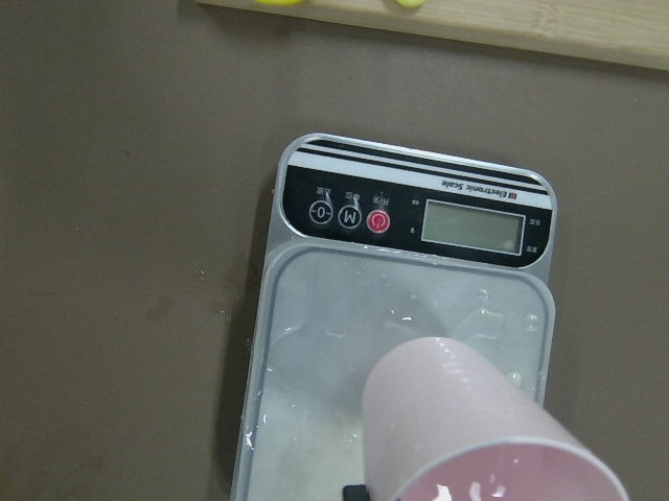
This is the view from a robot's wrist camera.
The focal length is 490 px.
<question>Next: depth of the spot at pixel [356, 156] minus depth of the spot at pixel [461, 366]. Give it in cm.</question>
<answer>6.3cm behind.</answer>
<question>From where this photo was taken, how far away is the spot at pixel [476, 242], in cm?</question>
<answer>Maybe 25.0cm.</answer>
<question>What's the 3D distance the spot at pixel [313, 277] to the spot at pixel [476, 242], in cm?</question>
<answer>It comes to 8.9cm.</answer>
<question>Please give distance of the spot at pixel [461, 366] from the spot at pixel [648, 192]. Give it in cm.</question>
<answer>Around 19.4cm, point to point.</answer>
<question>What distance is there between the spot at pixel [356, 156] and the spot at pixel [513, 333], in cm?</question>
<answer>Around 11.6cm, point to point.</answer>
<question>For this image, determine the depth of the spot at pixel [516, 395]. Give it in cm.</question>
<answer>Close to 16.3cm.</answer>
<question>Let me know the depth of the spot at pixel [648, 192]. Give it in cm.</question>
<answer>Looks like 28.8cm.</answer>
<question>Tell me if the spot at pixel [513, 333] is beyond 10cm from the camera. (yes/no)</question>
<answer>yes</answer>
